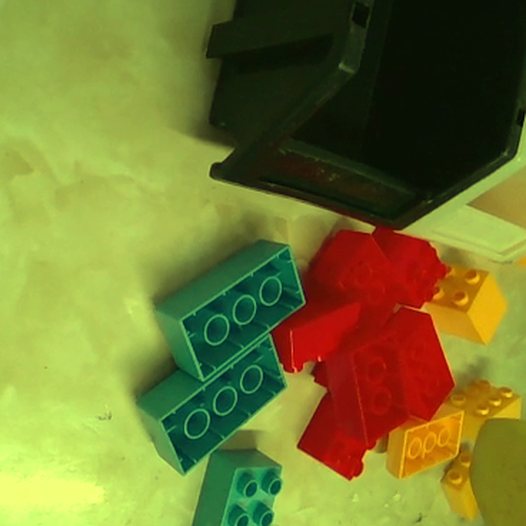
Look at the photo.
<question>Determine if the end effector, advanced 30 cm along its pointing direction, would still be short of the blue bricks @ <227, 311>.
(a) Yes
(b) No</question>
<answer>b</answer>
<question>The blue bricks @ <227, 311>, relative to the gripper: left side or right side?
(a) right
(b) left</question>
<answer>a</answer>
